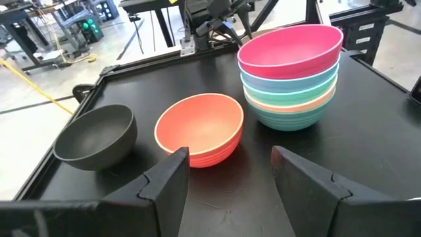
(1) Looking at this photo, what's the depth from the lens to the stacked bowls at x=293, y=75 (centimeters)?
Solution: 28.1
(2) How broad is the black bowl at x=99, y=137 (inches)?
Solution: 5.7
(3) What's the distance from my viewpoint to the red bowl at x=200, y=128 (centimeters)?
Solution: 41.5
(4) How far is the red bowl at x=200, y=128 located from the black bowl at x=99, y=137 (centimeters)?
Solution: 21.9
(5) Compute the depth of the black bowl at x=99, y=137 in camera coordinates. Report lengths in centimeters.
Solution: 44.6
